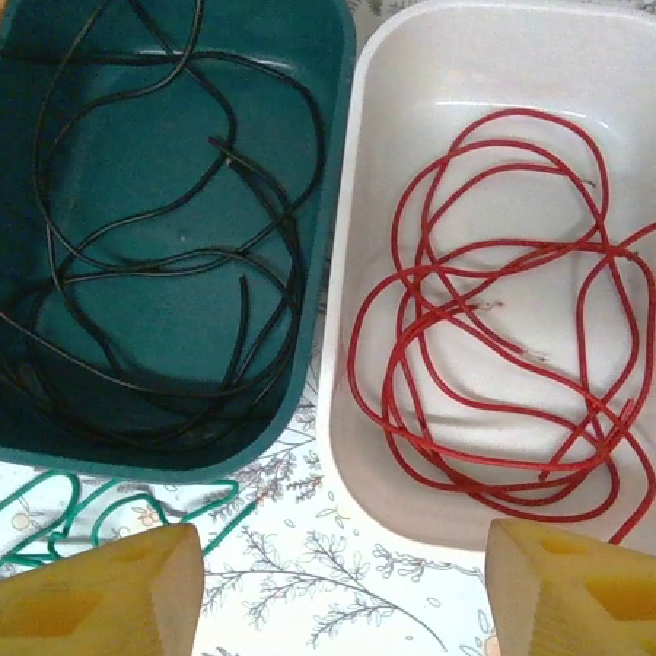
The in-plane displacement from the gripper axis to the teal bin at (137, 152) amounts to 11 centimetres to the left and 3 centimetres up.
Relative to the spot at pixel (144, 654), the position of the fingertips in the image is higher.
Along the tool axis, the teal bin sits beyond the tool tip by 26 centimetres.
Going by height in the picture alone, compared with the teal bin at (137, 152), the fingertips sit lower.
